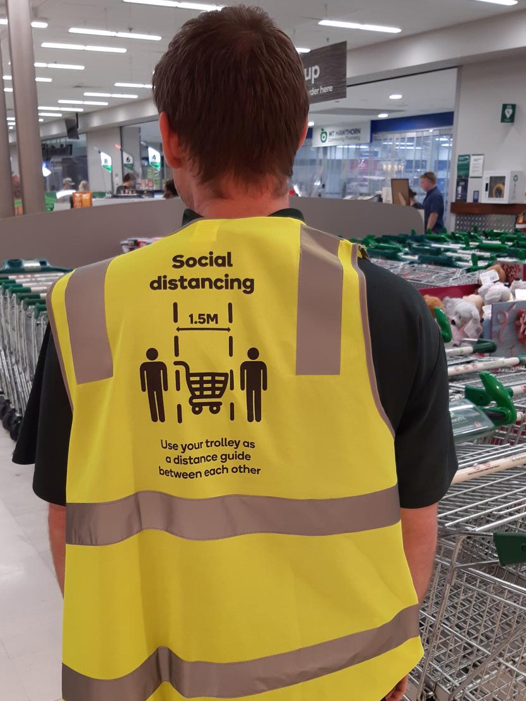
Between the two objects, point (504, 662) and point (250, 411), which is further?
point (504, 662)

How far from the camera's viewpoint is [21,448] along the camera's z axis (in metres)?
1.13

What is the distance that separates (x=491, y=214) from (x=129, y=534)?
44.8 feet

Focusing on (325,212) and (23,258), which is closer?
(23,258)

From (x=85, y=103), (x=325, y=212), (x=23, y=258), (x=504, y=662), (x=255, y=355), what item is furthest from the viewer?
(x=85, y=103)

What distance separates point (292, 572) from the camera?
97 cm

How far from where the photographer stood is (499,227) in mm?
13667

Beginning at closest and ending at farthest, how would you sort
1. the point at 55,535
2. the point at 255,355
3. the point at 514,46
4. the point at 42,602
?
1. the point at 255,355
2. the point at 55,535
3. the point at 42,602
4. the point at 514,46

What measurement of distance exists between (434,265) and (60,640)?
4.08 m

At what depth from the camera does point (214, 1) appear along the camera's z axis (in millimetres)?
11854

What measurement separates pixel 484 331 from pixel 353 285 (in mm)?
2946

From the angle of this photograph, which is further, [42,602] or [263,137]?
[42,602]

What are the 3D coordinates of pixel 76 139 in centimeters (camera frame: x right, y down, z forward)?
(-719, -813, 2885)

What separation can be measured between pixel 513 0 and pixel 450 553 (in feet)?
37.1

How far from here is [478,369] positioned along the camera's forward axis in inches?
102

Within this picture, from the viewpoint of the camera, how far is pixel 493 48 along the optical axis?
12.6 m

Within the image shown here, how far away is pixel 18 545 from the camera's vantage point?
3793 mm

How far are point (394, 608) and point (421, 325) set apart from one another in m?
0.41

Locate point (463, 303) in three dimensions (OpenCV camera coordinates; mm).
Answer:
(1035, -239, 3855)

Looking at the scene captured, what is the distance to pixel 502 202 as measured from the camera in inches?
524

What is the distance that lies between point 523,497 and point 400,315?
1.03 metres

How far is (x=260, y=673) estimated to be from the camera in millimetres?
971

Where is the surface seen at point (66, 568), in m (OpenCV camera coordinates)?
(-0.28, 0.31, 1.01)
